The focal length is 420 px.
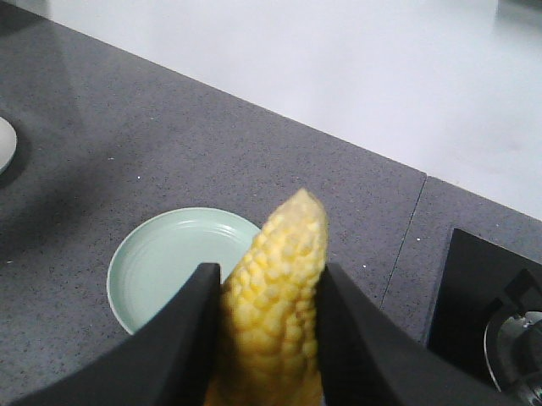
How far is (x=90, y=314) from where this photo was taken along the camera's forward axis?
460 mm

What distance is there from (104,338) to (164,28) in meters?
0.581

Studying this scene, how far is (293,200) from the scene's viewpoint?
0.121 m

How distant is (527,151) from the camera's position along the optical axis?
0.627 m

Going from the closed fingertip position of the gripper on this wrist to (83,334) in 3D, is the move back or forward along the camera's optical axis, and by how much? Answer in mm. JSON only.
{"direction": "forward", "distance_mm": 323}

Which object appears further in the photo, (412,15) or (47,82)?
(47,82)

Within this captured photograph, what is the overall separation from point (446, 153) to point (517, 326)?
28.6 centimetres

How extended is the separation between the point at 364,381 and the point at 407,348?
15 mm

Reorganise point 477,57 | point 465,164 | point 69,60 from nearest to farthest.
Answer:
point 477,57, point 465,164, point 69,60

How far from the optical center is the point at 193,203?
59.7cm

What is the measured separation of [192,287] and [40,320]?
1.407 ft

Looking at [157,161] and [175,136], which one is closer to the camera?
[157,161]

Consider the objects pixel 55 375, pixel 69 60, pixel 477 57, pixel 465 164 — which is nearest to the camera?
pixel 55 375

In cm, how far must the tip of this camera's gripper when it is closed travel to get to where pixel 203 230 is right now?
43.8

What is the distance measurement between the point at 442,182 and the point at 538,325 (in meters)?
0.283

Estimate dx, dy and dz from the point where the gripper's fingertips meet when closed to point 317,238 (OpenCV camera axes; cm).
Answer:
(1.2, -1.7, -1.0)

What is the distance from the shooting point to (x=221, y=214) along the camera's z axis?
0.555 m

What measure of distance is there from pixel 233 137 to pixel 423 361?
66.4 centimetres

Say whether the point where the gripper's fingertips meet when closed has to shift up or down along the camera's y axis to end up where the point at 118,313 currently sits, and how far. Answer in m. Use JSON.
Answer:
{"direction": "down", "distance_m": 0.098}

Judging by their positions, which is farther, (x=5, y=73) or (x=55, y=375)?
(x=5, y=73)

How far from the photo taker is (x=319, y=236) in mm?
111

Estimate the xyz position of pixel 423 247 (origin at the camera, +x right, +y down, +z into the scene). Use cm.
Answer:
(21.8, 8.1, 60.1)

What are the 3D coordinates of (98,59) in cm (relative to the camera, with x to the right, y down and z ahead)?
(-34.0, -26.0, 83.2)

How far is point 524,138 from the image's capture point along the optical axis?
61.7 cm

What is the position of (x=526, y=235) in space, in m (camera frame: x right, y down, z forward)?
(0.394, 0.069, 0.651)

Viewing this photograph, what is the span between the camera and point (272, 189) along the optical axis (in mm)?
639

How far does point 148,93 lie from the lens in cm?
77.5
